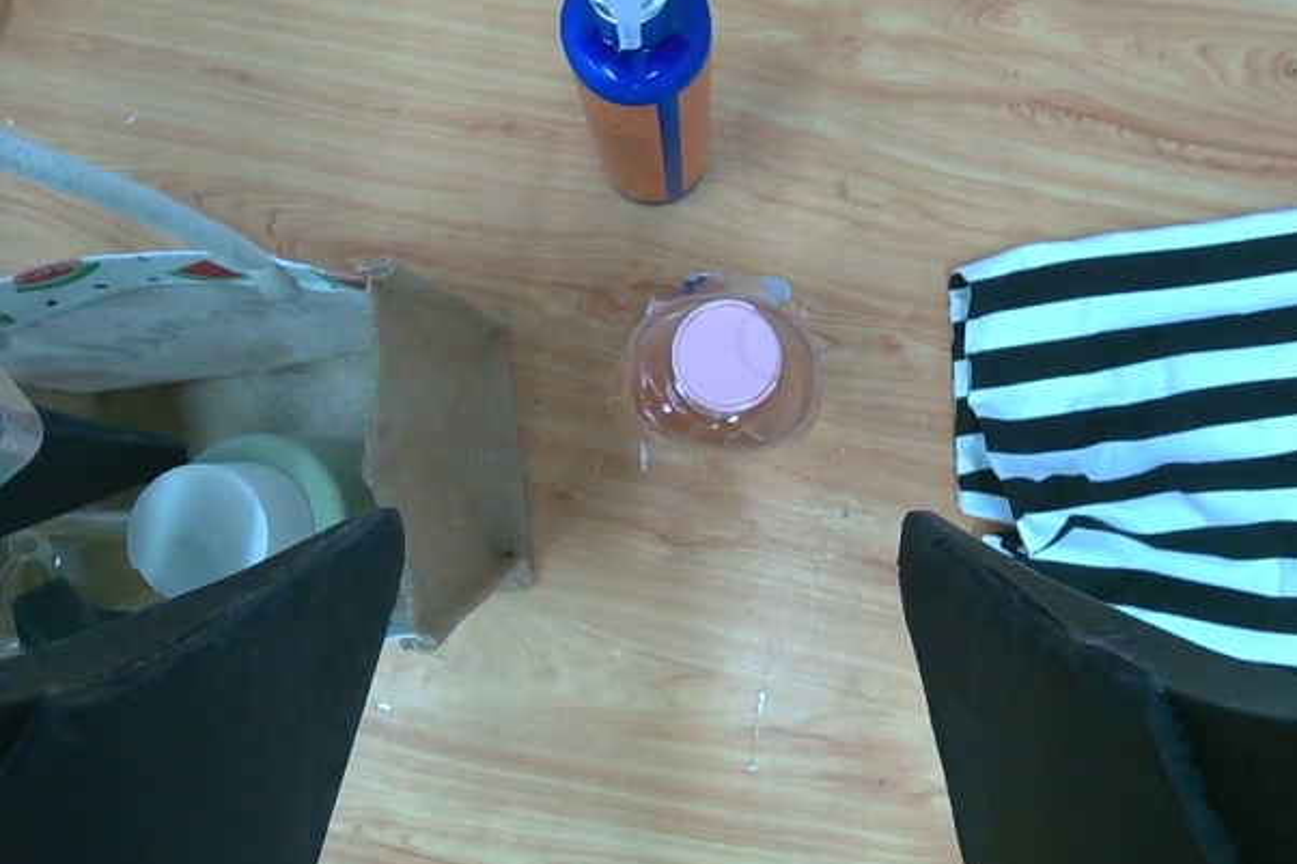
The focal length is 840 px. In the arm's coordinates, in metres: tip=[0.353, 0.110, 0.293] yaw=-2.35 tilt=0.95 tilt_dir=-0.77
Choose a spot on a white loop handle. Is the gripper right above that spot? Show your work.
White loop handle: pixel (31, 160)
Going straight down, the gripper lands at: (675, 510)
Error right in the picture ~ -0.156 m
Error up in the picture ~ 0.089 m
Picture right, in the arm's axes = (cos(yaw), sin(yaw)) = (cos(-2.35), sin(-2.35)) = (-0.703, -0.711)
Picture up, in the arm's axes = (-sin(yaw), cos(yaw)) = (0.711, -0.703)
Move = error right * picture right + error up * picture up = -0.156 * (-0.703, -0.711) + 0.089 * (0.711, -0.703) = (0.173, 0.048) m
Target = tip + move = (0.353, 0.110) + (0.173, 0.048) = (0.526, 0.158) m
Distance to move = sqrt(0.173**2 + 0.048**2) = 0.180 m
Lined up (within 0.02 m)? 0.180 >= 0.02, so no
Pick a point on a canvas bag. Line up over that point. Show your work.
Canvas bag: pixel (203, 345)
Going straight down, the gripper lands at: (675, 510)
Error right in the picture ~ -0.211 m
Error up in the picture ~ 0.073 m
Picture right, in the arm's axes = (cos(yaw), sin(yaw)) = (cos(-2.35), sin(-2.35)) = (-0.703, -0.711)
Picture up, in the arm's axes = (-sin(yaw), cos(yaw)) = (0.711, -0.703)
Move = error right * picture right + error up * picture up = -0.211 * (-0.703, -0.711) + 0.073 * (0.711, -0.703) = (0.200, 0.099) m
Target = tip + move = (0.353, 0.110) + (0.200, 0.099) = (0.553, 0.209) m
Distance to move = sqrt(0.200**2 + 0.099**2) = 0.223 m
Lined up before the move (within 0.02 m)? 0.223 >= 0.02, so no
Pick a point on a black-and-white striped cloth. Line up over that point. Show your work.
Black-and-white striped cloth: pixel (1166, 388)
Going straight down, the gripper lands at: (675, 510)
Error right in the picture ~ 0.244 m
Error up in the picture ~ 0.061 m
Picture right, in the arm's axes = (cos(yaw), sin(yaw)) = (cos(-2.35), sin(-2.35)) = (-0.703, -0.711)
Picture up, in the arm's axes = (-sin(yaw), cos(yaw)) = (0.711, -0.703)
Move = error right * picture right + error up * picture up = 0.244 * (-0.703, -0.711) + 0.061 * (0.711, -0.703) = (-0.128, -0.216) m
Target = tip + move = (0.353, 0.110) + (-0.128, -0.216) = (0.225, -0.106) m
Distance to move = sqrt((-0.128)**2 + (-0.216)**2) = 0.251 m
Lined up before the move (within 0.02 m)? 0.251 >= 0.02, so no
